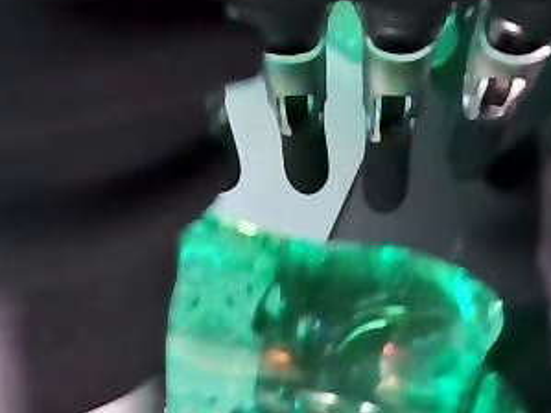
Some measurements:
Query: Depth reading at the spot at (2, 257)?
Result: 5.4 centimeters
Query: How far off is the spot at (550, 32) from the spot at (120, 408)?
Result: 9.3 centimeters
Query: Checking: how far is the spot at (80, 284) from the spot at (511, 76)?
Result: 9.6 centimeters
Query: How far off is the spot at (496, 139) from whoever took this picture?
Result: 14.9 centimeters
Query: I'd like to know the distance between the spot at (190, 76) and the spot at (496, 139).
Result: 11.2 centimeters
